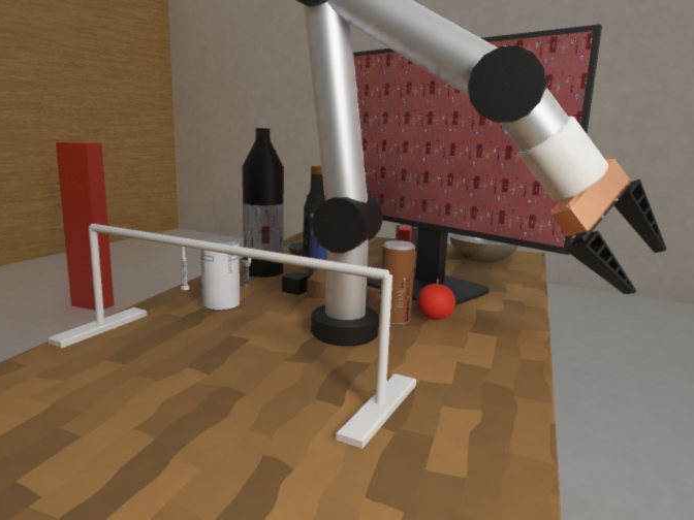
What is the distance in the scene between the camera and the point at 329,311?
820mm

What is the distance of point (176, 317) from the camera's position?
2.923 ft

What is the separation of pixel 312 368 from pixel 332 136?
32.3 centimetres

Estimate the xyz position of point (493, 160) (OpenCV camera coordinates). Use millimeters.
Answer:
(256, -175, 957)

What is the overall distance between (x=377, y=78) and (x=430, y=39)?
47.9 centimetres

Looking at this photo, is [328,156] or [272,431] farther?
[328,156]

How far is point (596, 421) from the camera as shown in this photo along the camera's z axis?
2.167 meters

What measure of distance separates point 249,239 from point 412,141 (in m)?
0.392

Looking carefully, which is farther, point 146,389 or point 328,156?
point 328,156

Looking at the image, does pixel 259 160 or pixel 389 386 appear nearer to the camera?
pixel 389 386

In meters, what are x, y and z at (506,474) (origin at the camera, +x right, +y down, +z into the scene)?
(0.152, 0.205, 0.520)

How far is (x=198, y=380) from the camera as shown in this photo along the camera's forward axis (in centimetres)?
67.6

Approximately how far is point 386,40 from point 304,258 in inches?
11.87

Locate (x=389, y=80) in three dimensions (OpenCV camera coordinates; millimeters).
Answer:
(86, -362, 1089)

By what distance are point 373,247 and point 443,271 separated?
390 millimetres

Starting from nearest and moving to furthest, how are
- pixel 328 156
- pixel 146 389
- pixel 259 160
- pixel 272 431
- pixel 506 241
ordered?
pixel 272 431 < pixel 146 389 < pixel 328 156 < pixel 506 241 < pixel 259 160

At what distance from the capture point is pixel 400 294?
878 mm

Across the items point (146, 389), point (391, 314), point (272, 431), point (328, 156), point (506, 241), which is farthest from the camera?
point (506, 241)

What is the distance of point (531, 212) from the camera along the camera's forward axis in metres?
0.922

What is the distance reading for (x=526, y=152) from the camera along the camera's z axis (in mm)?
639

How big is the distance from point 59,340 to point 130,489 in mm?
366

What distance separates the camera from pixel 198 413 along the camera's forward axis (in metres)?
0.600

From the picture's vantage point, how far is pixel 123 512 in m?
0.442
